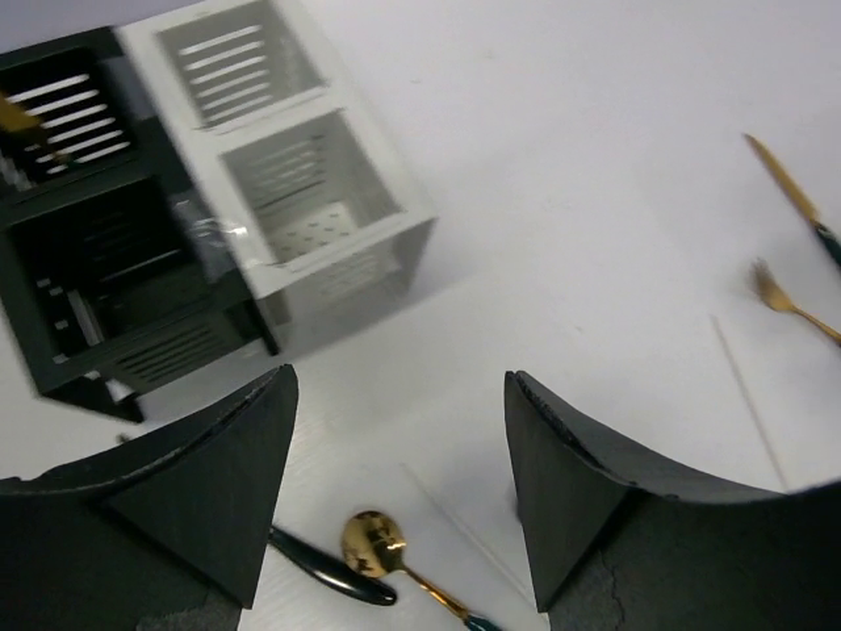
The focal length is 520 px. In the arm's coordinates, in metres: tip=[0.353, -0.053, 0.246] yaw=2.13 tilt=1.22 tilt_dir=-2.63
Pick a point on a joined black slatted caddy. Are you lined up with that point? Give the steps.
Joined black slatted caddy: at (92, 263)
Where the gripper would land if lowered vertically: (368, 450)
Offset right in the picture ≈ -0.175 m
Offset up in the picture ≈ 0.099 m
Picture right, in the arm's axes = (cos(yaw), sin(yaw)) = (cos(2.13), sin(2.13)) = (-0.531, 0.848)
Picture up, in the arm's axes = (-sin(yaw), cos(yaw)) = (-0.848, -0.531)
Move = offset right × picture right + offset up × picture up = -0.175 × (-0.531, 0.848) + 0.099 × (-0.848, -0.531) = (0.009, -0.201) m
Goal = tip + move = (0.353, -0.053) + (0.009, -0.201) = (0.362, -0.254) m
Length of the move = √(0.009² + (-0.201)²) = 0.201 m
Lined up (within 0.02 m)? 0.201 ≥ 0.02, so no
